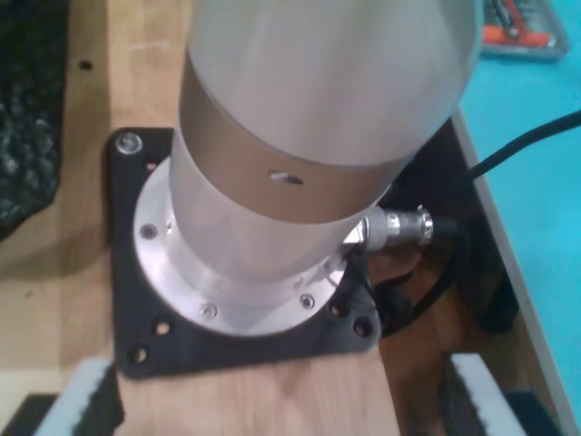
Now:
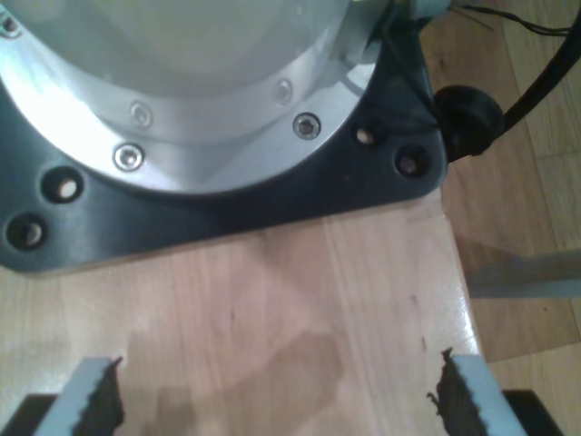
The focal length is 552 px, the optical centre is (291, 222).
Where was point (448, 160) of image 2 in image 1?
[381, 329]
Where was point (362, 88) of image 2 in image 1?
[337, 283]
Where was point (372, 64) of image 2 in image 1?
[342, 271]
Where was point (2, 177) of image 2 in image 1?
[125, 319]
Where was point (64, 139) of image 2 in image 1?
[171, 299]
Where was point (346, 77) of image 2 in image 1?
[329, 276]
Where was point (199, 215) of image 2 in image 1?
[239, 350]
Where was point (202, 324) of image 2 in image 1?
[236, 421]
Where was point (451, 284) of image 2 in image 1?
[385, 405]
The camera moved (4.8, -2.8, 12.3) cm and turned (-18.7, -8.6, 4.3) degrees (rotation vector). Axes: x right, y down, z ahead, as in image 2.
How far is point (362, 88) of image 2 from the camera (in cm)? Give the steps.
Match in image 1: (337, 283)
Lens distortion: small
With the camera's turn undone = (337, 283) rotated by (18.7, 8.6, -4.3) degrees = (422, 93)
Shift in x = 422 - 362 = 60 px
Pixels from centre = 422 - 291 = 131 px
Depth = (focal length · move right - pixels from centre · move ahead) / shift = (552 · 4.8 - 131 · 12.3) / 60 = (2649.6 - 1611.3) / 60 = 1038.3 / 60 = 17.3 cm
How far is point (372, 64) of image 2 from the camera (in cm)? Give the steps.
Match in image 1: (342, 271)
Lens distortion: small
With the camera's turn undone = (342, 271) rotated by (18.7, 8.6, -4.3) degrees = (427, 79)
Shift in x = 427 - 372 = 55 px
Pixels from centre = 427 - 291 = 136 px
Depth = (focal length · move right - pixels from centre · move ahead) / shift = (552 · 4.8 - 136 · 12.3) / 55 = (2649.6 - 1672.8) / 55 = 976.8 / 55 = 17.8 cm
